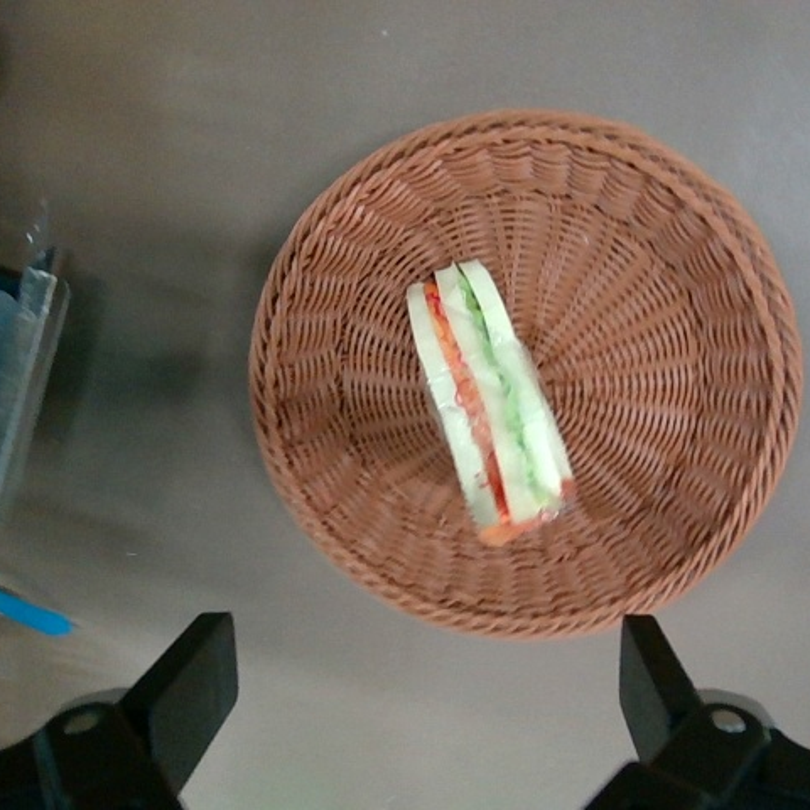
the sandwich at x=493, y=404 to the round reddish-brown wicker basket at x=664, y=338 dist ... 12.1 cm
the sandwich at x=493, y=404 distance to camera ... 30.9 cm
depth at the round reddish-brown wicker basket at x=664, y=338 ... 37.0 cm
